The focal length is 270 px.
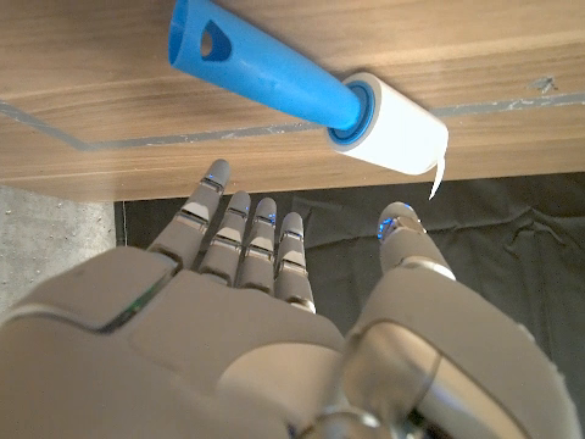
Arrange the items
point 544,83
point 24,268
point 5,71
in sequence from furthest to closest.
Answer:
point 24,268 > point 544,83 > point 5,71

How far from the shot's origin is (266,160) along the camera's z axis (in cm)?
33.4

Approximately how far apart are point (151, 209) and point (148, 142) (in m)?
0.286

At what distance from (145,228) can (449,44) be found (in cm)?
51.3

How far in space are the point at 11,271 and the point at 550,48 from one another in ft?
1.990

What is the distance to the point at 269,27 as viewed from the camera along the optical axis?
0.473 ft

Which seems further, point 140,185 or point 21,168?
point 140,185

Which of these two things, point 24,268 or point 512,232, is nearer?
point 24,268

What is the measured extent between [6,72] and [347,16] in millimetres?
200

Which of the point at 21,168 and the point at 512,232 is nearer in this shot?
the point at 21,168

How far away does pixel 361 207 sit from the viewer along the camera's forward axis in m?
0.499

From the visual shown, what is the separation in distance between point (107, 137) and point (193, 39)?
17.9cm

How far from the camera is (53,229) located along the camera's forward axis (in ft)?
1.370

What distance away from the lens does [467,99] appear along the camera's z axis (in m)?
0.240

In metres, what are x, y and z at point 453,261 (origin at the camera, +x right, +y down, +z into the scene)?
(0.265, 0.066, 0.484)

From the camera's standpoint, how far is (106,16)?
0.122 metres

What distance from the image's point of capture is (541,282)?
476 millimetres

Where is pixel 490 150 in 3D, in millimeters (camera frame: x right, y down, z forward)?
(244, -79, 370)

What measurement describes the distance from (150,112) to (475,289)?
1.726 feet

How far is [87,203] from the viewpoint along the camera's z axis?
1.595ft

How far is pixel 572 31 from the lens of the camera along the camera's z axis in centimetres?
17.5

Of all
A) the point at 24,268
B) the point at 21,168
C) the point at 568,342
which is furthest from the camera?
the point at 568,342

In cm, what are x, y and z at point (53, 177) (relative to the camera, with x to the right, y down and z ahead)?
(-32.2, -5.2, 32.9)
